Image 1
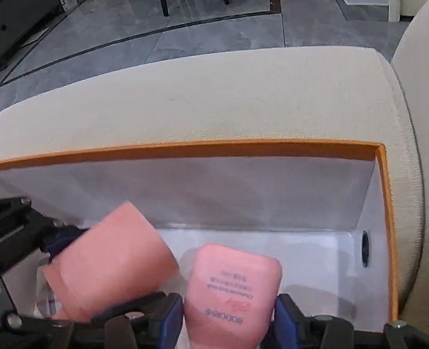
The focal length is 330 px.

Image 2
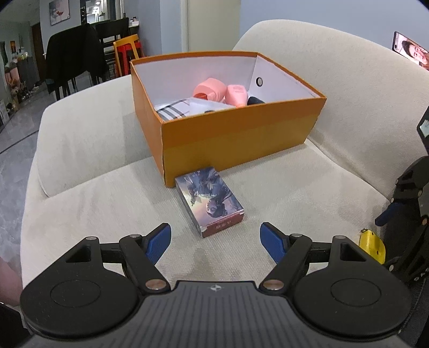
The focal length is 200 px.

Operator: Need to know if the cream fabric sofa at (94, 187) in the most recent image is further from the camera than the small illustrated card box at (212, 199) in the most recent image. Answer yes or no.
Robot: Yes
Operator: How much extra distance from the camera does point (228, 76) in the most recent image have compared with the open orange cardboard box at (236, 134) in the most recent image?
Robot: 170 millimeters
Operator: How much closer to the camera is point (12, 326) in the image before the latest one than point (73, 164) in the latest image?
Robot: 185 millimeters
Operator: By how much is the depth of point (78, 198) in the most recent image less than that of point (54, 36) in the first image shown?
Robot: 2222 millimeters
